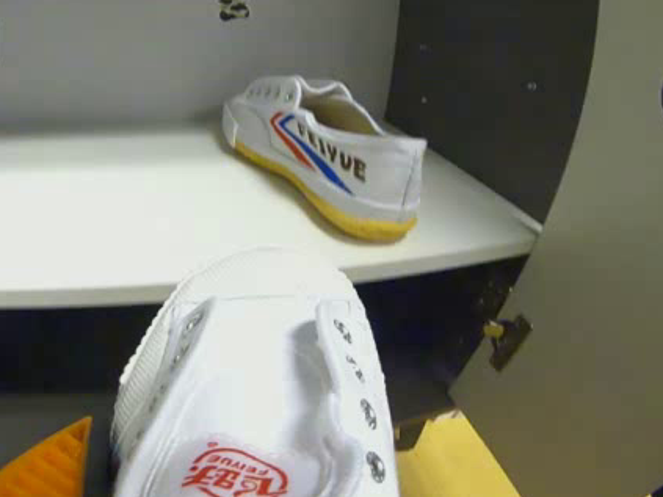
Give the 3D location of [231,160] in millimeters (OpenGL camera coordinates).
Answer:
(-84, 85, -415)

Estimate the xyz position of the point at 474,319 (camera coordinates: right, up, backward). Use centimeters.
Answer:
(14.0, -7.5, -46.2)

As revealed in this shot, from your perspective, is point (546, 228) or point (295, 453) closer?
point (295, 453)

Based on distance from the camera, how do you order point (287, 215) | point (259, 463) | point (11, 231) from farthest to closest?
point (287, 215) → point (11, 231) → point (259, 463)

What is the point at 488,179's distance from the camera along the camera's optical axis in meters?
0.456

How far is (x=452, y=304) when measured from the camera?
1.613ft

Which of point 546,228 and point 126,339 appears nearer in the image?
point 546,228

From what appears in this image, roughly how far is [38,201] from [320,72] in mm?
347

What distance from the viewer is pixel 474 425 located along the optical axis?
447mm

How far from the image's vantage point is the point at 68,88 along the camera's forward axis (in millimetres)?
413

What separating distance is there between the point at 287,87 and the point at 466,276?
25.7cm

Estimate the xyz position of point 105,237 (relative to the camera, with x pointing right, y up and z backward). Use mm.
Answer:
(-135, 6, -280)

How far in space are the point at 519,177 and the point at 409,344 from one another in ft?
0.734

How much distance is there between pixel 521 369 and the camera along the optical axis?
404mm

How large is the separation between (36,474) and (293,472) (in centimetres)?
6.2

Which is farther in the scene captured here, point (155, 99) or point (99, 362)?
point (155, 99)

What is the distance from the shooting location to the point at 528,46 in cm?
37.1

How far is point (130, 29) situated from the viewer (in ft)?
1.330

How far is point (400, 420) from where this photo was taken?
44.7 cm

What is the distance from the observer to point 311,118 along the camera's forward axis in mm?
341

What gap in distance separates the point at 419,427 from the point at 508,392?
143 millimetres

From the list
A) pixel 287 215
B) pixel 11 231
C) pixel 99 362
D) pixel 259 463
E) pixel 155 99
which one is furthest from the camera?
pixel 155 99

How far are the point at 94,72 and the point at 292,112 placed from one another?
221mm
